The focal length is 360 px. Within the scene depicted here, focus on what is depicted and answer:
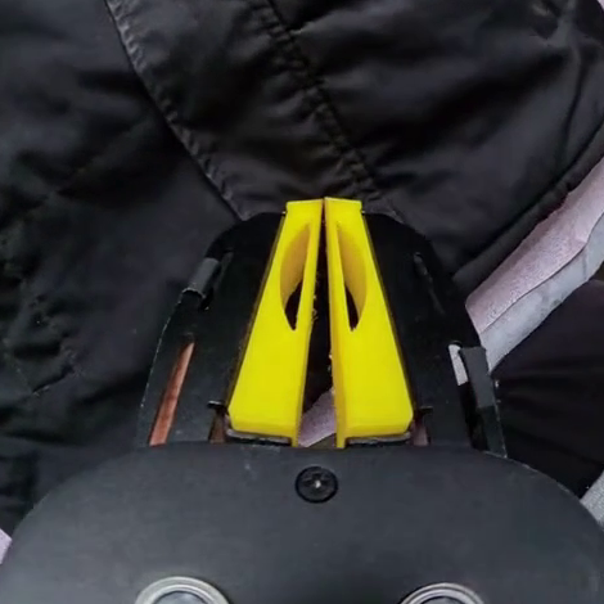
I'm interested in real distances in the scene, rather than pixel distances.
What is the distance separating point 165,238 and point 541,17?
9.00 inches

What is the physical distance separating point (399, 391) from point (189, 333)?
47mm

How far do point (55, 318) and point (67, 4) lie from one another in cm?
13.3

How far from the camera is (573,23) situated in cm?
14.0

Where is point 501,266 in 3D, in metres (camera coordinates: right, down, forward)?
(0.126, -0.017, 0.209)

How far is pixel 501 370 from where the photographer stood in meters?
0.232

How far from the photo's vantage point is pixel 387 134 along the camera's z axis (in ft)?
0.446

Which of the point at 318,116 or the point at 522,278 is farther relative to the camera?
the point at 522,278

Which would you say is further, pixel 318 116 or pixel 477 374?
pixel 318 116

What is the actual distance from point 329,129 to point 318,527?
0.130 meters

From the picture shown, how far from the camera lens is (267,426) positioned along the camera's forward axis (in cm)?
7.0

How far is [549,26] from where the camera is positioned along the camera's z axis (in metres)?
0.133

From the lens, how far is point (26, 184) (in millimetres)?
116

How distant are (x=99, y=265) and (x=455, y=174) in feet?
0.529

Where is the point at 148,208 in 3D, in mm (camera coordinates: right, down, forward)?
(-61, -35, 133)

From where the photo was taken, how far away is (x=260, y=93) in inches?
4.74

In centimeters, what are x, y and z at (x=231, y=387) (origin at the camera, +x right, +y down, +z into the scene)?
(-1.4, 1.8, 7.4)

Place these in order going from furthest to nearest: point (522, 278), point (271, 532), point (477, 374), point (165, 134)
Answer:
point (522, 278) > point (165, 134) > point (477, 374) > point (271, 532)

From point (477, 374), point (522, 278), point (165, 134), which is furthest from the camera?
point (522, 278)

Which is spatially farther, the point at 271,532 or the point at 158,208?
the point at 158,208

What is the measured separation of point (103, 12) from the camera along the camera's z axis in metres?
0.096

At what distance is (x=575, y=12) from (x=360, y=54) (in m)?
0.175

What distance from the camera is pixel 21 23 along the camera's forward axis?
89 millimetres
